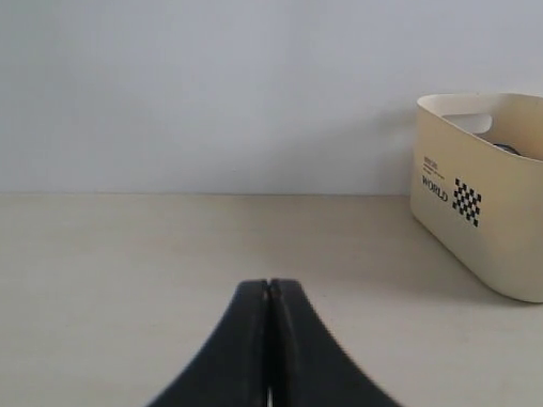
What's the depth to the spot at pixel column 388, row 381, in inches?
approx. 15.5 in

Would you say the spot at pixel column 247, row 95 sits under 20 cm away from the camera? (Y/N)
N

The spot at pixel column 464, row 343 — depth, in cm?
approx. 43.6 cm

